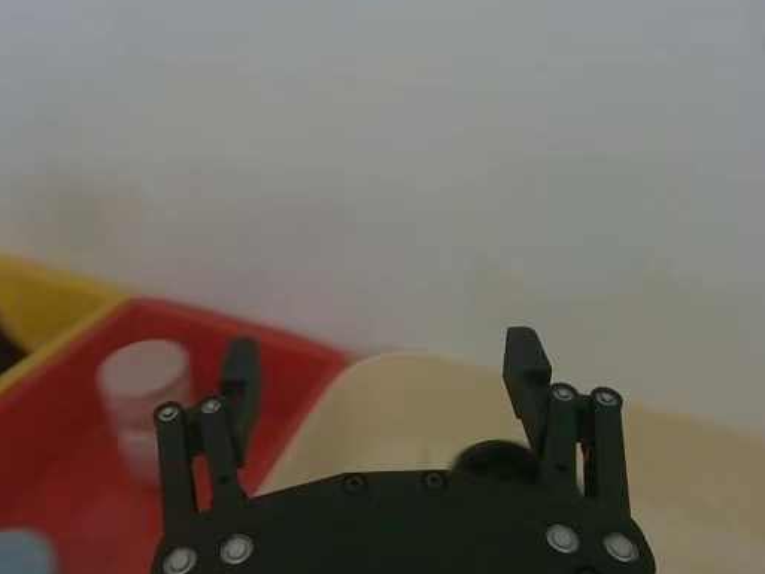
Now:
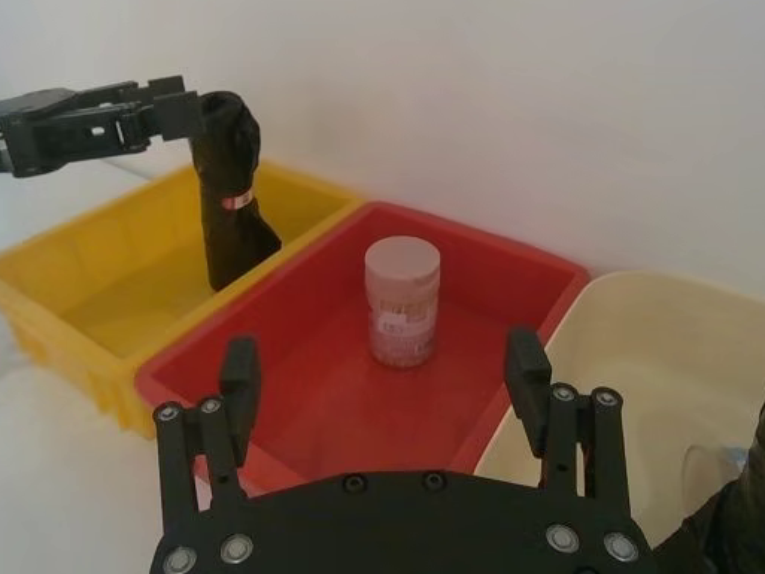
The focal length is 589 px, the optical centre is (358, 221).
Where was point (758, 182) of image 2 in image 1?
[479, 261]
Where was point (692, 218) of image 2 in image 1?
[432, 297]
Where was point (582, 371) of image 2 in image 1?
[346, 463]
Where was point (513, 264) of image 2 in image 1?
[274, 355]
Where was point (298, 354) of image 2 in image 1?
[40, 485]
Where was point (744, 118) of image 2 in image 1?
[457, 202]
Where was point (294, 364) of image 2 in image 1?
[32, 499]
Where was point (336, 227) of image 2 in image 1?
[83, 333]
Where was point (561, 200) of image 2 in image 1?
[316, 285]
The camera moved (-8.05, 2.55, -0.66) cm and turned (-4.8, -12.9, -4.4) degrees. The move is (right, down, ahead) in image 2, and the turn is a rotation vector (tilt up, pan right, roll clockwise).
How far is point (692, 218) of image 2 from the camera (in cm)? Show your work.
In image 1: (432, 297)
Lens distortion: small
With the camera's turn undone = (432, 297) rotated by (4.8, 12.9, 4.4) degrees = (567, 261)
Parallax in x = 567 - 692 = -125 px
Pixels from centre = 567 - 358 = 209 px
Depth = (focal length * move right - pixels from centre * move ahead) / parallax = (589 * (-8.05) - 209 * (-0.66)) / (-125) = (-4741.45 - (-137.94)) / (-125) = -4603.51 / (-125) = 36.8 cm
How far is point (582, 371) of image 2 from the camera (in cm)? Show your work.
In image 1: (346, 463)
Lens distortion: small
With the camera's turn undone = (346, 463) rotated by (4.8, 12.9, 4.4) degrees = (462, 414)
Parallax in x = 462 - 582 = -120 px
Pixels from centre = 462 - 358 = 104 px
Depth = (focal length * move right - pixels from centre * move ahead) / parallax = (589 * (-8.05) - 104 * (-0.66)) / (-120) = (-4741.45 - (-68.64)) / (-120) = -4672.81 / (-120) = 38.9 cm
